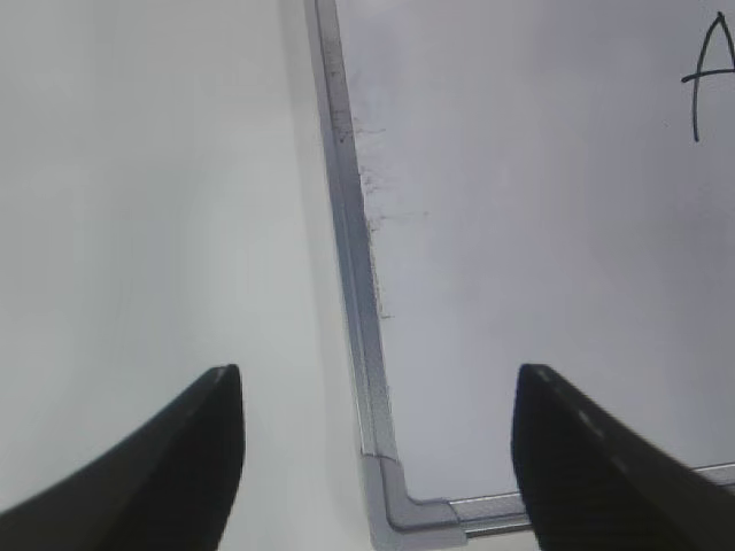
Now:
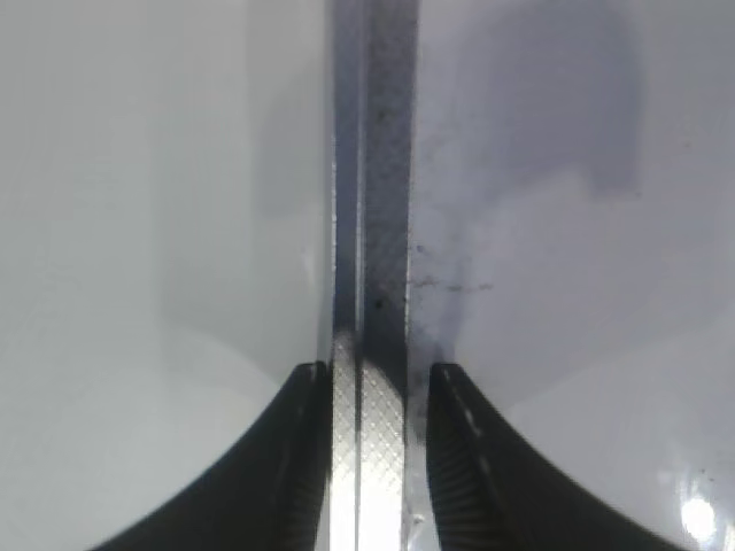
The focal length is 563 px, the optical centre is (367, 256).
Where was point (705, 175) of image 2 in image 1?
[463, 77]
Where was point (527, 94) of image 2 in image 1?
[386, 59]
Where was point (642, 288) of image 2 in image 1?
[450, 124]
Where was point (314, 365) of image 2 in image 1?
on the gripper
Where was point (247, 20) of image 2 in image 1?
[284, 52]
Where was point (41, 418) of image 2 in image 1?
[219, 207]
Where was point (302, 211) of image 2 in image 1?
[310, 114]
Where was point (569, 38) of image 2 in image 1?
[397, 38]
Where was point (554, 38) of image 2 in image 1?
[391, 39]
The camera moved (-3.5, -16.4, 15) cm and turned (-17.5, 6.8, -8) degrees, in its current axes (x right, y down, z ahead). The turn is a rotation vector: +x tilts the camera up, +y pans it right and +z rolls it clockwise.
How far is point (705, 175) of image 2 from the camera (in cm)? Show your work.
Same point in image 1: (463, 77)
Lens distortion: small
With the camera's turn undone = (463, 77) rotated by (17.5, -6.8, 8) degrees = (445, -121)
Shift in y = -121 - 175 = -296 px
Pixels from centre = -121 - 256 = -377 px
Depth = (focal length · move down - pixels from centre · move ahead) / shift = (563 · (-16.4) - (-377) · 15) / (-296) = (-9233.2 - (-5655)) / (-296) = -3578.2 / (-296) = 12.1 cm
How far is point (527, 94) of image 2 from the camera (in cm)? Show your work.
Same point in image 1: (386, 59)
Lens distortion: small
With the camera's turn undone = (386, 59) rotated by (17.5, -6.8, 8) degrees = (362, -164)
Shift in y = -164 - 94 = -258 px
Pixels from centre = -164 - 256 = -420 px
Depth = (focal length · move down - pixels from centre · move ahead) / shift = (563 · (-16.4) - (-420) · 15) / (-258) = (-9233.2 - (-6300)) / (-258) = -2933.2 / (-258) = 11.4 cm
